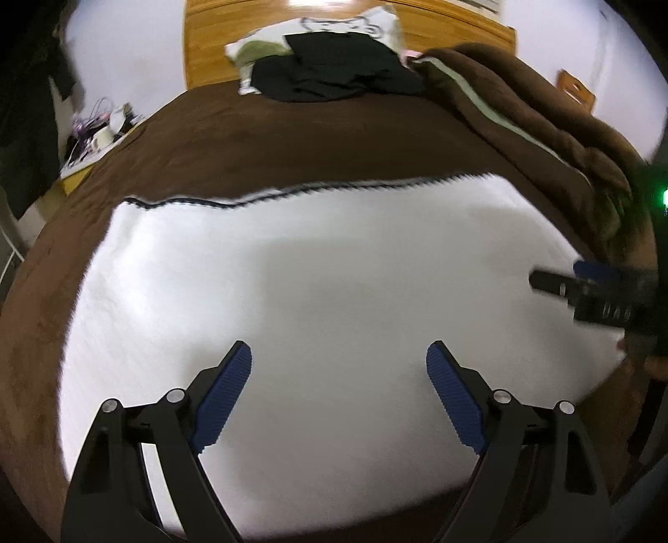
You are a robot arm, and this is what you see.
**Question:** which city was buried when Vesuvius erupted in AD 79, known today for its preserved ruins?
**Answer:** Pompeii was buried by the eruption, along with nearby towns like Herculaneum.

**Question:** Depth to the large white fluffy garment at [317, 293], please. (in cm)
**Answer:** 18.3cm

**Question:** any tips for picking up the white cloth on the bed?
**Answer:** Pinch it at an edge or corner and lift slowly so it doesn't drag the bedding along.

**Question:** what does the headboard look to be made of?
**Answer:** It looks like wood.

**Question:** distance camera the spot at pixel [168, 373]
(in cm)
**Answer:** 12.7cm

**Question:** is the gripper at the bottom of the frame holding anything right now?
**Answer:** No, its jaws are open with nothing between them but the view of the bed.

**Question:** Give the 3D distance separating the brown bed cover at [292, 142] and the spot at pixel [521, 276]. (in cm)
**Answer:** 36.6cm

